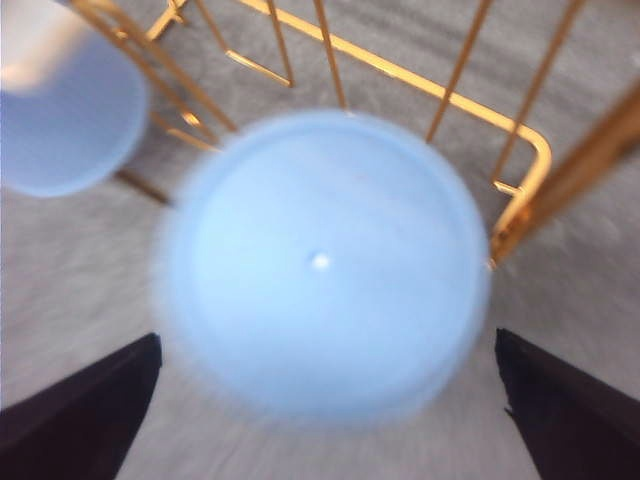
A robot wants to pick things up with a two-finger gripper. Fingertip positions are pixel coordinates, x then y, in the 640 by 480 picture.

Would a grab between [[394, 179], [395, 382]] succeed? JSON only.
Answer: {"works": false, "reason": "too_narrow"}

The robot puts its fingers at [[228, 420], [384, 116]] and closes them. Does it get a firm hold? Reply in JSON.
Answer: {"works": true}

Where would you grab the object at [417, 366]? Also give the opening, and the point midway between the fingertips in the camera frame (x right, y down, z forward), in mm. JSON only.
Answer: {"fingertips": [[219, 394], [452, 164]], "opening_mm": 82, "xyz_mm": [2, 10, 113]}

